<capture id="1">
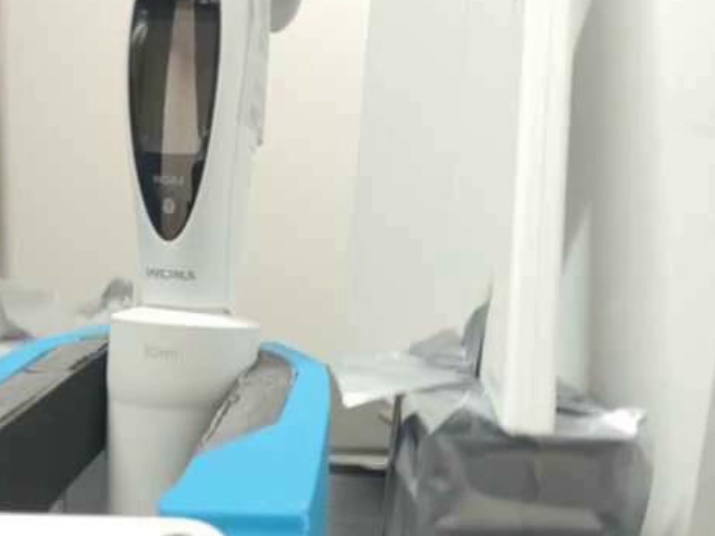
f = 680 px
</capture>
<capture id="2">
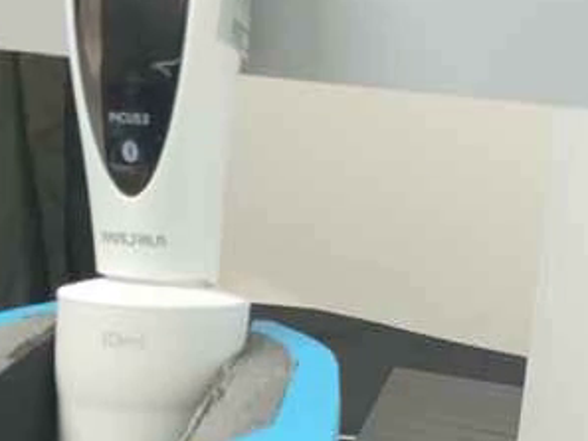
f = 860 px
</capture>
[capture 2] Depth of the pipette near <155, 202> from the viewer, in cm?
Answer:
12.2
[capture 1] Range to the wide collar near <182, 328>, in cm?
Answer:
11.5
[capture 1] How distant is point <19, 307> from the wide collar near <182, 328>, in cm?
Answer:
27.5
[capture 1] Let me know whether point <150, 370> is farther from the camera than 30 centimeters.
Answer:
nope
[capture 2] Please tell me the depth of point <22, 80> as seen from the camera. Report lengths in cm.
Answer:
113.6
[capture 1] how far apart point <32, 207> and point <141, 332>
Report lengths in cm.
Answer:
113.6
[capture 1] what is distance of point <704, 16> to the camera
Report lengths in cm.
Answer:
28.1
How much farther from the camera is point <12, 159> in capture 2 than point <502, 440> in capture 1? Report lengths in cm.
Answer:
87.8
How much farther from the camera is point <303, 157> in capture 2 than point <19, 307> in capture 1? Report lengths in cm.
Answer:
76.4
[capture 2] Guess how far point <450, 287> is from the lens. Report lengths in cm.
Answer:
105.7
